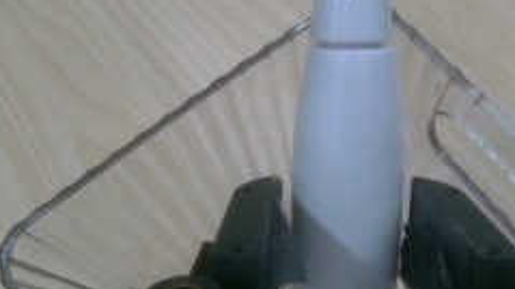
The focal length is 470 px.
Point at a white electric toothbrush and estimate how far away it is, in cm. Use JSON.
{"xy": [348, 160], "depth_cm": 8.3}
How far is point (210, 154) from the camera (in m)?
0.212
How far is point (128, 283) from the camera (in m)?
0.191
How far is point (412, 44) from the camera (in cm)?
23.2
